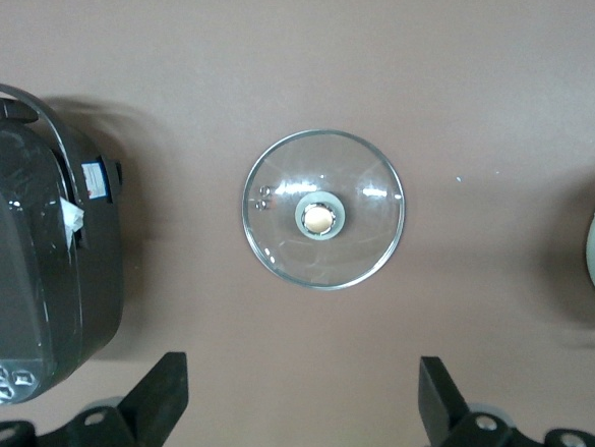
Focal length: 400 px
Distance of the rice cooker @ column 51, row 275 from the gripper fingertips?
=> 41.0 cm
